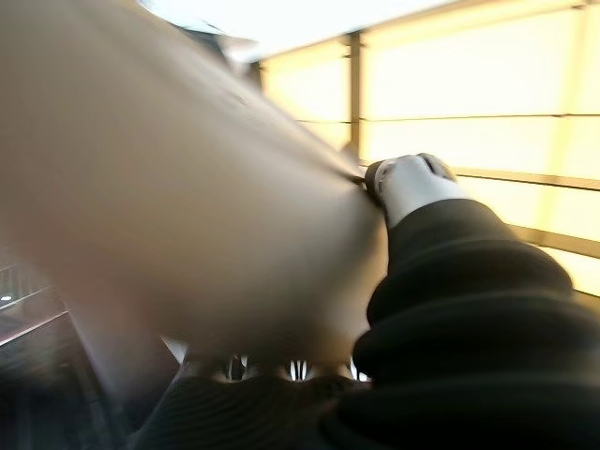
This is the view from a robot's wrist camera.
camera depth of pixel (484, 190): 84.2 cm
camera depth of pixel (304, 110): 120.7 cm
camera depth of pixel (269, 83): 130.4 cm
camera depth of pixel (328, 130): 114.8 cm
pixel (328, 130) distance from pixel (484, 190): 59.3 cm
